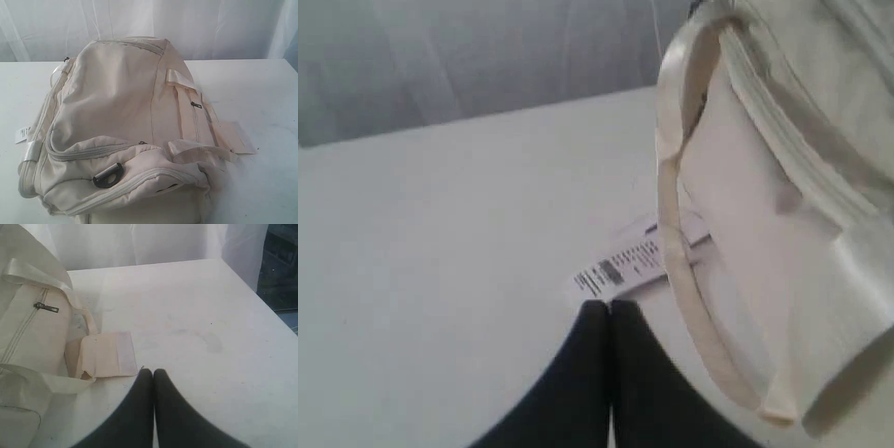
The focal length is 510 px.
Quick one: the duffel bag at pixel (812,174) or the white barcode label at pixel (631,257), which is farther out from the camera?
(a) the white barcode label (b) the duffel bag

(a)

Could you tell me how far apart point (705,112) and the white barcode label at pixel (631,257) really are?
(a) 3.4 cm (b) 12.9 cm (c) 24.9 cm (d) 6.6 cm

(b)

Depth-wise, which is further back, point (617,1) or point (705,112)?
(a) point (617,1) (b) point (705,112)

(a)

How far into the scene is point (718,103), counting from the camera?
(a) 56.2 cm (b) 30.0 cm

(b)

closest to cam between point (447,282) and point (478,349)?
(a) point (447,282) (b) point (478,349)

(b)

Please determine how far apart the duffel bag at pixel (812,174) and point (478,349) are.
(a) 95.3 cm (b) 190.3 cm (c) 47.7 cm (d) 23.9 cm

(d)

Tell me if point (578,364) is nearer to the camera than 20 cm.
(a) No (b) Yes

(b)

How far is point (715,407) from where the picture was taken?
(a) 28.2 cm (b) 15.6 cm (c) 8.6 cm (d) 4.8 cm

(a)

